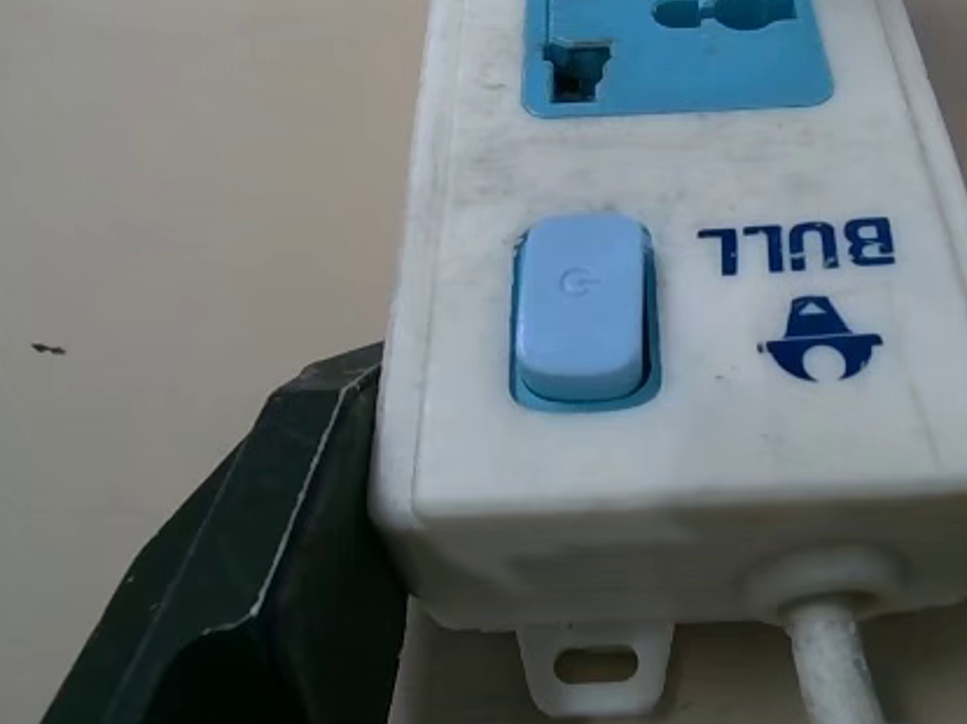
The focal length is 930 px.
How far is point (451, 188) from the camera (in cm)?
8.7
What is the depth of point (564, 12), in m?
0.100
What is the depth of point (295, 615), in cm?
6.0
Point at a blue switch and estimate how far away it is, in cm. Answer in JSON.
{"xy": [580, 309], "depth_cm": 7.5}
